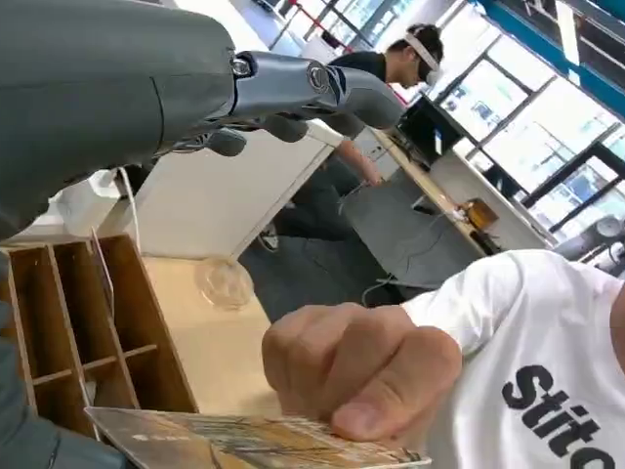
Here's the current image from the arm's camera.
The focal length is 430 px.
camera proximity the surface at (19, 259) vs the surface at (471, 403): the surface at (19, 259)
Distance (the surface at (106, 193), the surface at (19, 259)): 124 millimetres
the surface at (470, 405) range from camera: 616 millimetres
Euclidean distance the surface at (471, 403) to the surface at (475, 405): 6 millimetres
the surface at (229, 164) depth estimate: 457 millimetres
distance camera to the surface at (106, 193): 382 millimetres
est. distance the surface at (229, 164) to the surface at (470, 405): 478 millimetres
